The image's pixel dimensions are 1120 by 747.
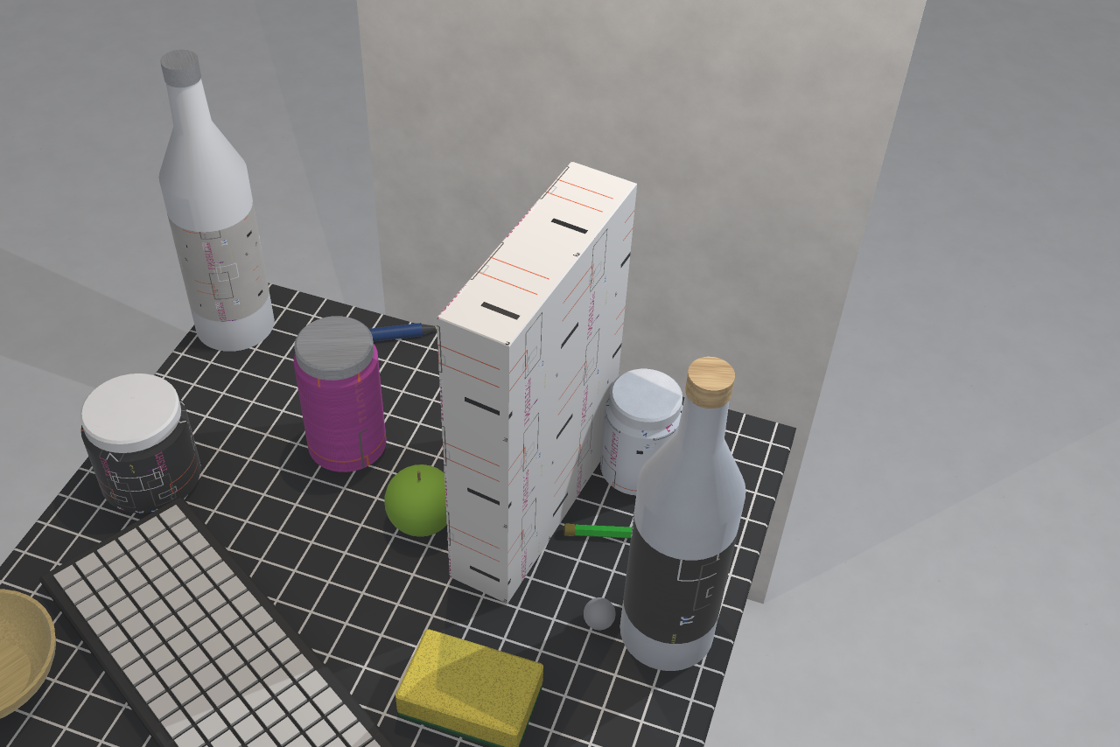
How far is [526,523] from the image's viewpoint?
39.26 inches

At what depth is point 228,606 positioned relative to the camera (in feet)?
3.289

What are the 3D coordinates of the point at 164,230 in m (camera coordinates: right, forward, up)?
(-0.790, 2.514, 0.285)

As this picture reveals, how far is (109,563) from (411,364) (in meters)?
0.336

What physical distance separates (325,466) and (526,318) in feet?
1.173

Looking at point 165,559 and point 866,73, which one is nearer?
point 165,559

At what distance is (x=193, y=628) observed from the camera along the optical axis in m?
0.988

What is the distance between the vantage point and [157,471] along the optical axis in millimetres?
1047

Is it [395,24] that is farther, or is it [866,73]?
[395,24]

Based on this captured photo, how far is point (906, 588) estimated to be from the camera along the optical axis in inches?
77.99

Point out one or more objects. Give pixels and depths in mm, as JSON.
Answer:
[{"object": "jar", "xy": [139, 443], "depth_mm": 1020}, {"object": "pencil", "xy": [597, 531], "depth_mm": 1076}]

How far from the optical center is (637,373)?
1076 millimetres

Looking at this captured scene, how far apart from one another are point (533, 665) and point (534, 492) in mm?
131

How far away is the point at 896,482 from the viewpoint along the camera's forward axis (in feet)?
6.985

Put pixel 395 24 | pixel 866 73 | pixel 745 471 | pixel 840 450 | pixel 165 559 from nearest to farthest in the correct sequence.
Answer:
pixel 165 559, pixel 745 471, pixel 866 73, pixel 395 24, pixel 840 450

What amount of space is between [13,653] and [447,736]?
0.347 metres

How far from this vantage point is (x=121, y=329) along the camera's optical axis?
2.318m

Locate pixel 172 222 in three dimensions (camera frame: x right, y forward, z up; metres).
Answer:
(-0.344, 1.120, 0.134)
